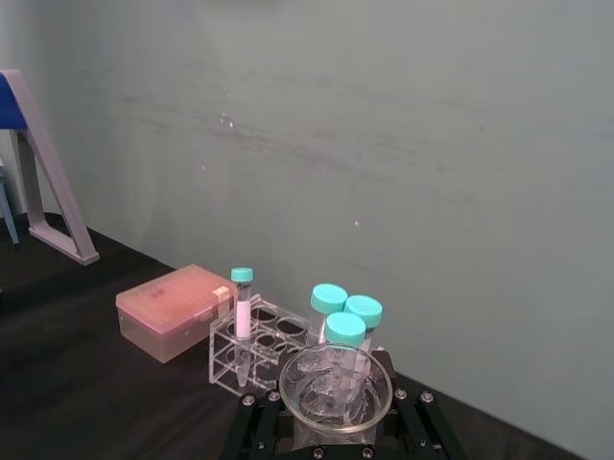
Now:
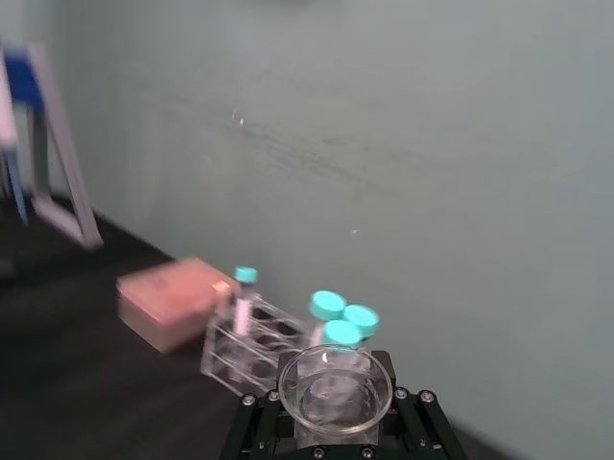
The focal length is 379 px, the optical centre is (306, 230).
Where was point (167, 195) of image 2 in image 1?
[165, 208]
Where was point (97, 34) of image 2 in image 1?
[80, 55]
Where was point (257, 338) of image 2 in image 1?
[259, 339]
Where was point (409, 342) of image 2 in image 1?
[423, 331]
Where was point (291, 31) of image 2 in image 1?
[270, 27]
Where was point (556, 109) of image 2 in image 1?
[549, 74]
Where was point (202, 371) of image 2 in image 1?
[209, 380]
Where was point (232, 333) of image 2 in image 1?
[233, 336]
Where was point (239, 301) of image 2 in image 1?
[237, 303]
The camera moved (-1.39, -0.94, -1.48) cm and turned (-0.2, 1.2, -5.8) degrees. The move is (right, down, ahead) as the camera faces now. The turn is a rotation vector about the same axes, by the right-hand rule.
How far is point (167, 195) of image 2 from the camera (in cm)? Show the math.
Match in image 1: (165, 208)
Lens distortion: small
Without the rotation = (165, 208) rotated by (0.2, -1.2, 5.8) degrees = (159, 192)
Disparity in x = 159 − 167 = -8 px, too small to triangulate
Depth ≈ 101.0 cm
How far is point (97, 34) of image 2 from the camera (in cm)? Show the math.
Match in image 1: (80, 55)
Lens distortion: small
Without the rotation = (80, 55) rotated by (0.2, -1.2, 5.8) degrees = (88, 29)
Disparity in x = 88 − 97 = -9 px, too small to triangulate
Depth ≈ 101.0 cm
